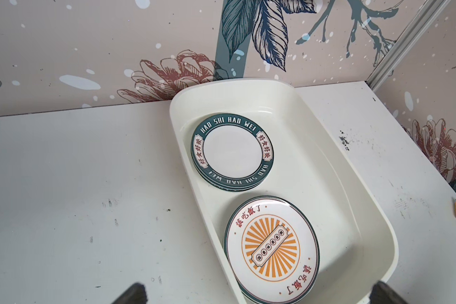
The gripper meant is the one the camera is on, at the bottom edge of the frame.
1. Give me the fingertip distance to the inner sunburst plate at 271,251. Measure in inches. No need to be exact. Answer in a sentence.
The inner sunburst plate at 271,251 lies roughly 14 in from the fingertips.
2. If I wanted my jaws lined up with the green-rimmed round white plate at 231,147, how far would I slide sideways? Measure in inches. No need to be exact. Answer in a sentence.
With respect to the gripper tips, the lateral displacement of the green-rimmed round white plate at 231,147 is 2 in left.
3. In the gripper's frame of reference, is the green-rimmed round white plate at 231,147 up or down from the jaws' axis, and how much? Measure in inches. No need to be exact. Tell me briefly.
Go 5 in down.
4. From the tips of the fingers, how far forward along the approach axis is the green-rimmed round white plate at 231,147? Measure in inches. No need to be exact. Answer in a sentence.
The along-axis distance from the fingertips to the green-rimmed round white plate at 231,147 works out to 16 in.
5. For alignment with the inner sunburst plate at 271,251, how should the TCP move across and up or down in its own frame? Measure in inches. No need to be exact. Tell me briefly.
Move 1 in right and 10 in down.
